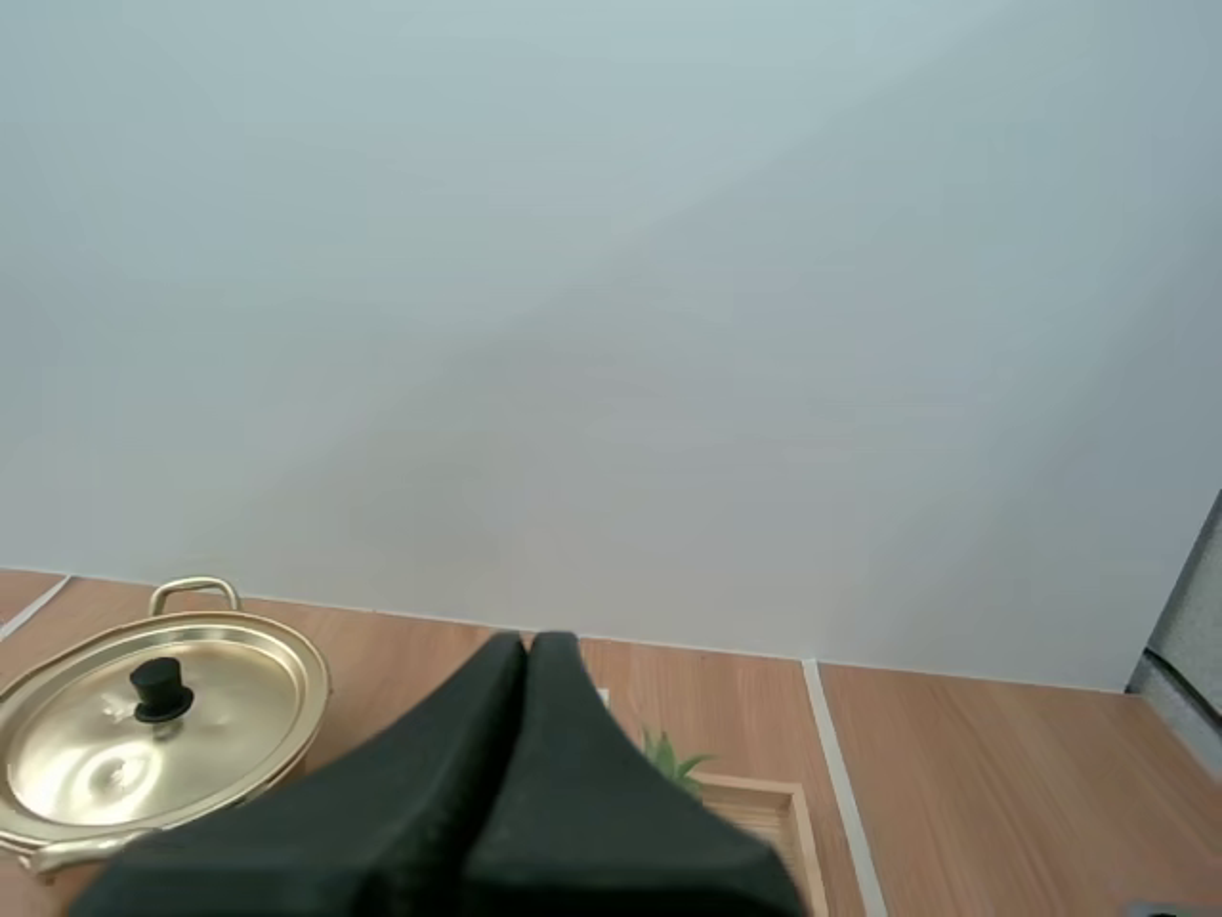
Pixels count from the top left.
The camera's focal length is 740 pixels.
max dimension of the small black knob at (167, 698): 32 millimeters
